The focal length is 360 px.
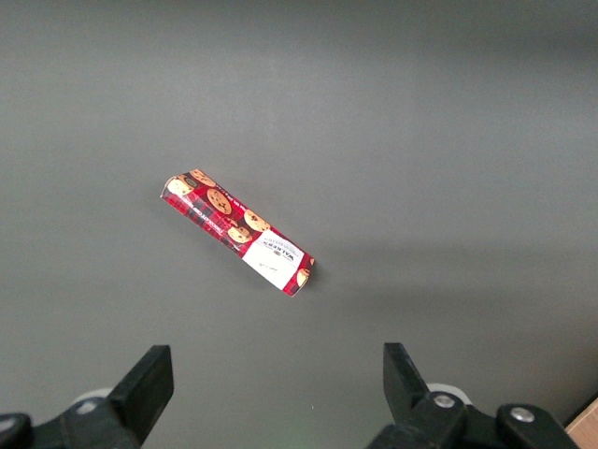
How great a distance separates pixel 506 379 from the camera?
24.83 inches

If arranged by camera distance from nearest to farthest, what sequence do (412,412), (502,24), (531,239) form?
(412,412) < (502,24) < (531,239)

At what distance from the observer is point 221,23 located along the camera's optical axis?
0.503 m

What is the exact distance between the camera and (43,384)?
63.2cm

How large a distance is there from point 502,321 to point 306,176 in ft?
1.337

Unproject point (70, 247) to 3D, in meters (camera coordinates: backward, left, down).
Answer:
(-0.570, 0.366, 0.029)

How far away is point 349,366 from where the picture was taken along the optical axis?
62.5 centimetres

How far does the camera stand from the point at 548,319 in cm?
60.2

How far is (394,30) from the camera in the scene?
50.3 centimetres

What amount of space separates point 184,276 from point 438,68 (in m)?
0.496

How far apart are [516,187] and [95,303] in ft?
2.280

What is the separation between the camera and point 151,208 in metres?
0.560

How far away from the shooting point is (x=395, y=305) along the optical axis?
0.598 m

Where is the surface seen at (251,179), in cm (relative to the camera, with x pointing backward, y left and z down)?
(-55.2, 7.6, -7.6)

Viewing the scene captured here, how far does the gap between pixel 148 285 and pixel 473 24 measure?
0.622 meters

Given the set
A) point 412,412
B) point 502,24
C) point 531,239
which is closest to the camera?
point 412,412

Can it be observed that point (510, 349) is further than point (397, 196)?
Yes

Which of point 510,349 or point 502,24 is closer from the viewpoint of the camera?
point 502,24

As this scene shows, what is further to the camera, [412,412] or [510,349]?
[510,349]

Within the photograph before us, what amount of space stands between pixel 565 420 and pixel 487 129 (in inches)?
22.48

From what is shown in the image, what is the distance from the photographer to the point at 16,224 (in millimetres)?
562

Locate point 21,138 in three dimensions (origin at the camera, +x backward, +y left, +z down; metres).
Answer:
(-0.536, 0.416, -0.135)

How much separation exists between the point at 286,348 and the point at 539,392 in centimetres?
46.1
